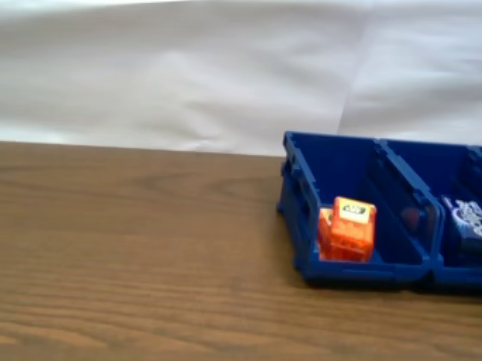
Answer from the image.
- breadth of the orange box at 354,217: 1.4 inches
- sensor-to-orange box at 354,217 distance: 15.7 inches
